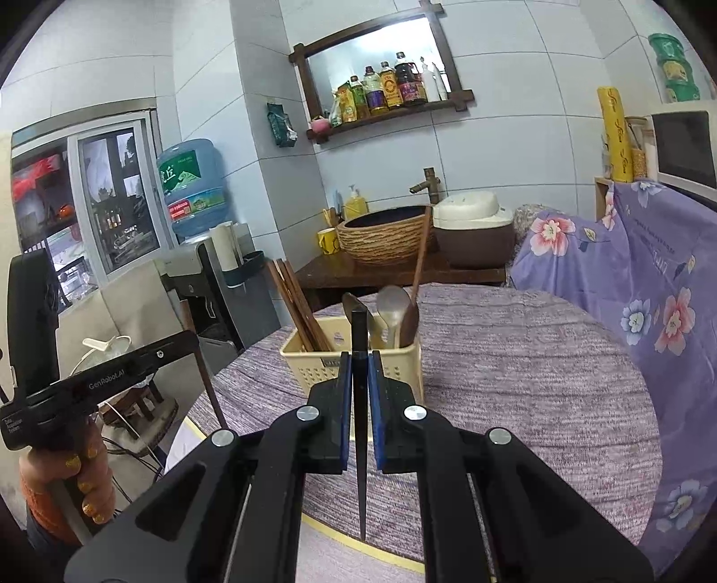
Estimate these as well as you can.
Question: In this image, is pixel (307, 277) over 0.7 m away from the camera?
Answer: Yes

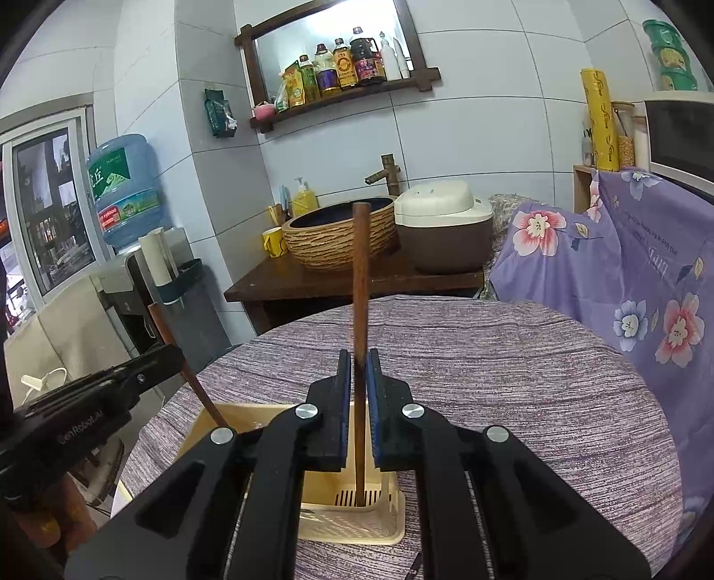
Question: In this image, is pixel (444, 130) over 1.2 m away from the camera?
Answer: No

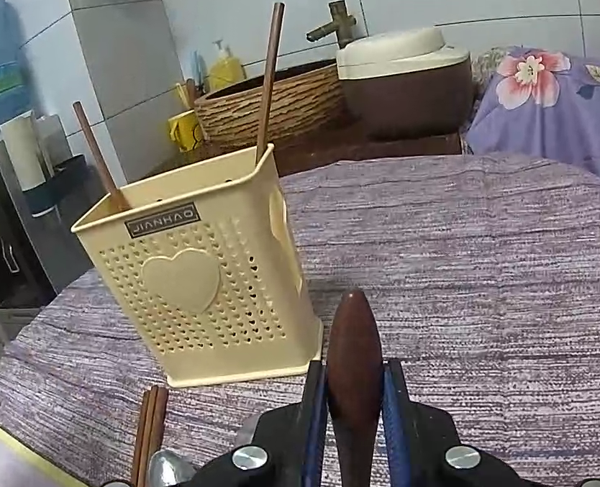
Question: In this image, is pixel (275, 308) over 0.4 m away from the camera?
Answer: No

